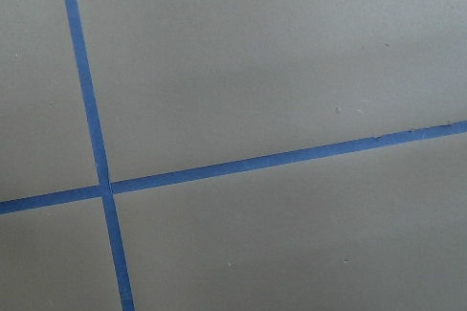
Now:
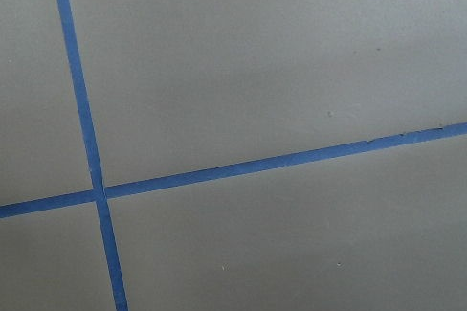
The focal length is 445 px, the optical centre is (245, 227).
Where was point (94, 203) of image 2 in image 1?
[100, 198]
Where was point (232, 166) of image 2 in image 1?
[238, 162]
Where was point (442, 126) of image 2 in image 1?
[450, 123]
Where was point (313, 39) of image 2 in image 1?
[321, 35]
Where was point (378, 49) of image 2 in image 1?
[386, 45]
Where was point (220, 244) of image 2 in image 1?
[226, 240]
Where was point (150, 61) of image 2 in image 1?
[157, 56]
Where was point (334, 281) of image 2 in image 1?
[341, 278]
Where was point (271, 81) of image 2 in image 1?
[278, 77]
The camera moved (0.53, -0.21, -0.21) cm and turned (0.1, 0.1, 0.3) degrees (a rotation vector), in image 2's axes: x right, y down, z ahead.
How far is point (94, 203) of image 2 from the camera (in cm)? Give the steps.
Same point in image 1: (100, 198)
Lens distortion: small
With the camera's turn undone = (100, 198) rotated by (-0.1, -0.1, -0.3) degrees = (99, 200)
Shift in x = 99 - 94 = 5 px, too small to triangulate
Estimated depth ~ 37.6 cm
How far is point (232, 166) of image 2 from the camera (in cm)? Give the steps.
Same point in image 1: (238, 162)
Lens distortion: small
With the camera's turn undone = (238, 162) rotated by (-0.1, -0.1, -0.3) degrees = (237, 163)
Shift in x = 237 - 232 = 5 px, too small to triangulate
Estimated depth ~ 38.3 cm
